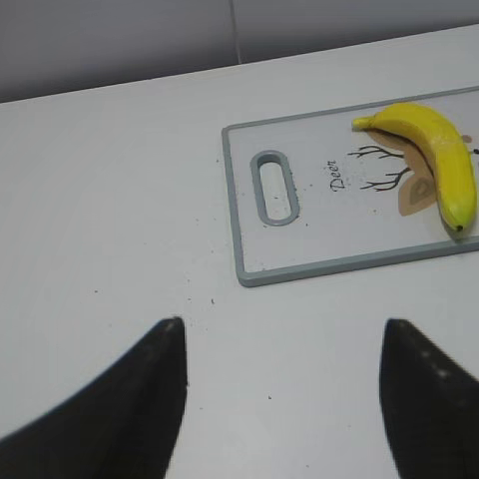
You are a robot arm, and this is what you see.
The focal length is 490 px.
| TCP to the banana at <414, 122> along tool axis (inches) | 16 |
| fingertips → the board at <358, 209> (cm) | 36 |
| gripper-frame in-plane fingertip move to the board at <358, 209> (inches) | 3 to the right; 3 down |
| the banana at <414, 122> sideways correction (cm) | 14 to the right |
